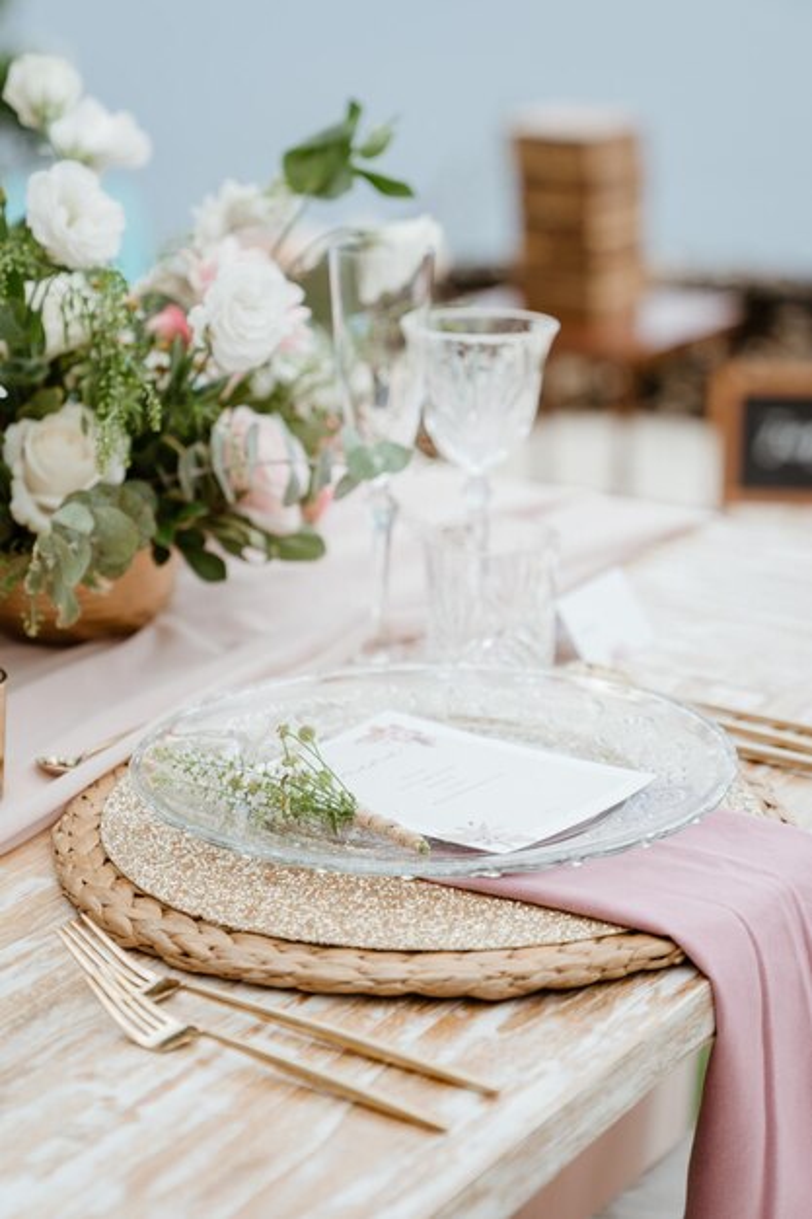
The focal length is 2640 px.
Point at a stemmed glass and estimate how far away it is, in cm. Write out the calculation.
Position in the image: (378, 372)
Endpoints: (378, 232), (382, 657)
Size in the image = sqrt((382 - 378)**2 + (657 - 232)**2) = 425 px
True size ~ 23.1 cm
Distance = focal length * true size / size in the image = 2640 * 23.1 / 425 = 143.5 cm
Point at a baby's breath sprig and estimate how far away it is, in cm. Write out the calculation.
Position in the image: (285, 789)
Endpoints: (158, 750), (425, 840)
Size in the image = sqrt((425 - 158)**2 + (840 - 750)**2) = 282 px
True size ~ 12.5 cm
Distance = focal length * true size / size in the image = 2640 * 12.5 / 282 = 117.0 cm
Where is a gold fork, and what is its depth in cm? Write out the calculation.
Position in the image: (289, 1019)
Endpoints: (67, 925), (495, 1093)
Size in the image = sqrt((495 - 67)**2 + (1093 - 925)**2) = 460 px
True size ~ 18.7 cm
Distance = focal length * true size / size in the image = 2640 * 18.7 / 460 = 107.3 cm
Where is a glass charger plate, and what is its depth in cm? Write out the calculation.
Position in the image: (464, 707)
Endpoints: (131, 766), (733, 754)
Size in the image = sqrt((733 - 131)**2 + (766 - 754)**2) = 602 px
True size ~ 28.7 cm
Distance = focal length * true size / size in the image = 2640 * 28.7 / 602 = 125.9 cm
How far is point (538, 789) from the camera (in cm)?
118.9
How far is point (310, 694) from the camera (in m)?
1.325
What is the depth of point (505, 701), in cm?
130.4
